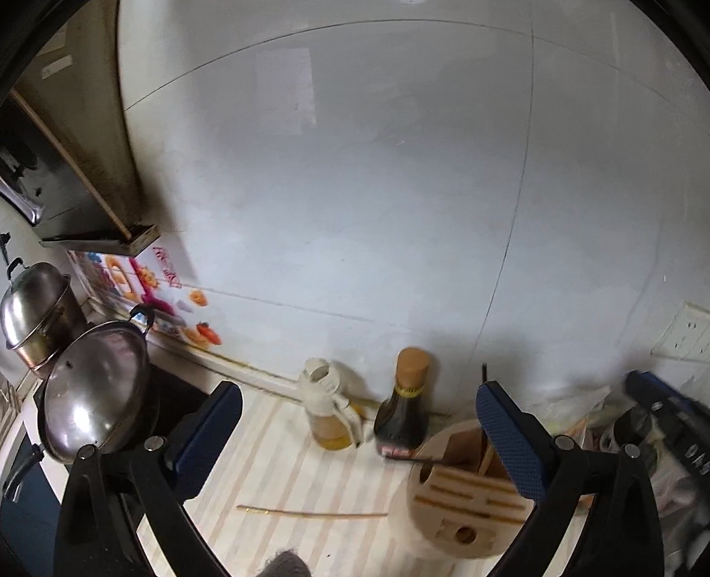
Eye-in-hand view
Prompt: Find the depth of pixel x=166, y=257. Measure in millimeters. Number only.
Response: 384

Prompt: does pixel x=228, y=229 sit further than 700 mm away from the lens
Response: No.

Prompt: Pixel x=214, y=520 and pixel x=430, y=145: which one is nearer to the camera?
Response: pixel x=430, y=145

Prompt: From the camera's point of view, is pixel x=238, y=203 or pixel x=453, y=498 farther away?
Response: pixel x=238, y=203

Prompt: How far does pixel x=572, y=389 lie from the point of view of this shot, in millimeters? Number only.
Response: 284

